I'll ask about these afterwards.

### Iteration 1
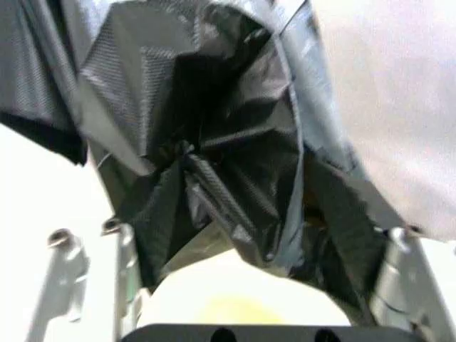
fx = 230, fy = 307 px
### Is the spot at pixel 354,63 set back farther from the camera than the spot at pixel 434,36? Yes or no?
yes


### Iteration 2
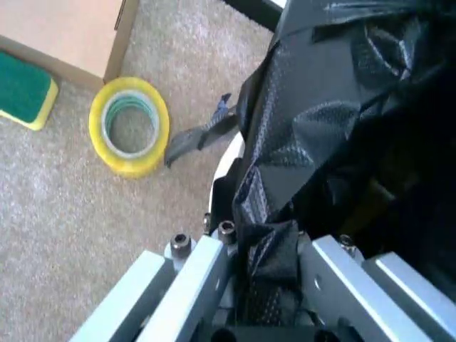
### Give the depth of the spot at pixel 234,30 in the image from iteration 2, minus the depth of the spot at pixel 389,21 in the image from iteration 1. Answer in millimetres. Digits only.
108

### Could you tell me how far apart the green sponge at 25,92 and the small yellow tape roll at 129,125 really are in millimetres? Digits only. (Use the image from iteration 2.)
146

